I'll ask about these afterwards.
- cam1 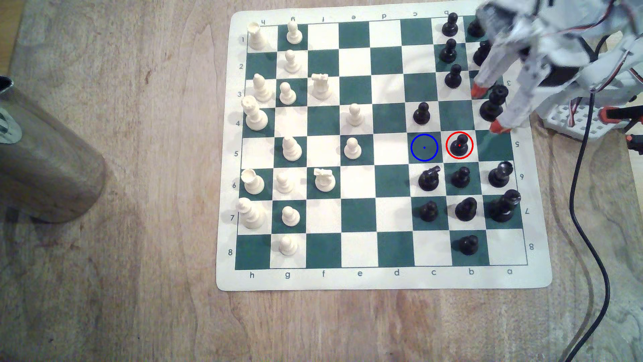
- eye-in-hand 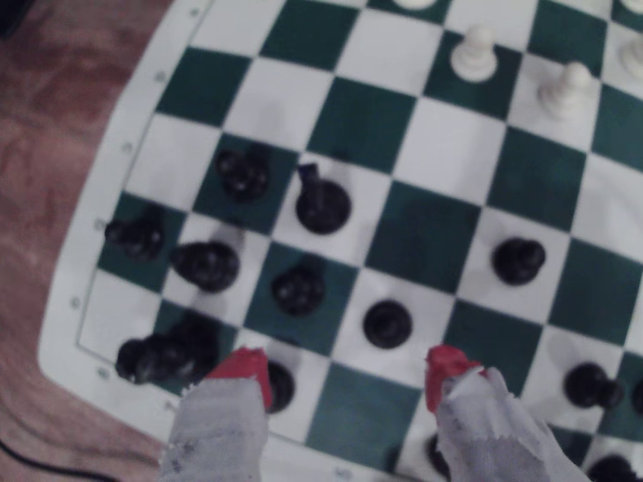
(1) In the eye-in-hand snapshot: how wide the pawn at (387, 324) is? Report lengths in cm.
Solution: 1.7 centimeters.
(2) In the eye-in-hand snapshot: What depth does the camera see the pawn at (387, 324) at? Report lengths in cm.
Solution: 18.0 centimeters.
